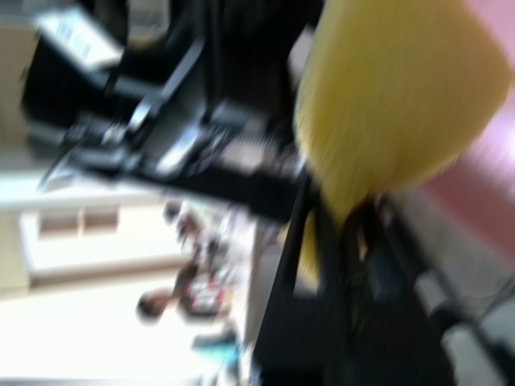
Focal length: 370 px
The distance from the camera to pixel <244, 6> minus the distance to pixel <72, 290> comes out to -11 feet.
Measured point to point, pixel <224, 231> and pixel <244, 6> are 5 feet apart.
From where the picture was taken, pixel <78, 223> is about 17 feet away.
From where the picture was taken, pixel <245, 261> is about 5 feet away.
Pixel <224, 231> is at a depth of 6 feet.
